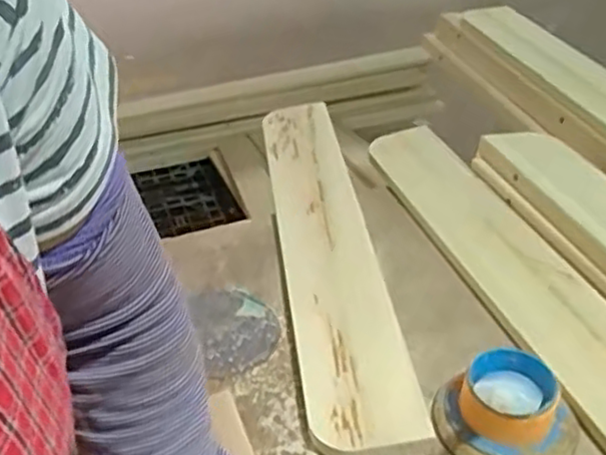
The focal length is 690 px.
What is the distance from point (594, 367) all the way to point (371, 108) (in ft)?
5.94

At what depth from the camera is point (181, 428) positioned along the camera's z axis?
0.37 m

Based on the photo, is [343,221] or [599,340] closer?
[599,340]

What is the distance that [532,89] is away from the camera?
95.2 cm

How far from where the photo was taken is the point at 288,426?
58.4cm

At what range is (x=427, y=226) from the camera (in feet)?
2.59

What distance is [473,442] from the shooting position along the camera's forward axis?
21.82 inches

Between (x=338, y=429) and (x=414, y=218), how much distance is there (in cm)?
31.9

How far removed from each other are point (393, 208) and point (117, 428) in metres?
0.54

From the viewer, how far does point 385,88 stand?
7.749ft

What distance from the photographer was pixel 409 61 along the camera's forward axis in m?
2.29

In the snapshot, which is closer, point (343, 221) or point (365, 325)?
point (365, 325)

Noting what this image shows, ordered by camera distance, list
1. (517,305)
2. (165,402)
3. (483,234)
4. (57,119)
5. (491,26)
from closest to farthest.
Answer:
(57,119) → (165,402) → (517,305) → (483,234) → (491,26)

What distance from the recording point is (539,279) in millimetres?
702

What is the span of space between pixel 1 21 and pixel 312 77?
209.6 cm

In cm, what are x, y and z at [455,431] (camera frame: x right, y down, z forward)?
(12.6, 16.8, 56.4)

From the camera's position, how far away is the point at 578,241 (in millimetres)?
712

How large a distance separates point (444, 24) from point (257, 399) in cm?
77.2

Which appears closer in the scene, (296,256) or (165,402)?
(165,402)

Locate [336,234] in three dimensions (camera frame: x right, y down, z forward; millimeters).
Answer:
(36, 7, 752)

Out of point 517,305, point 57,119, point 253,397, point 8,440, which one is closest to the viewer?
point 8,440

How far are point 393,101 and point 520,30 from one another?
4.242 feet

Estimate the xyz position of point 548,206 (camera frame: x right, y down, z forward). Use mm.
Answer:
(266, -22, 750)
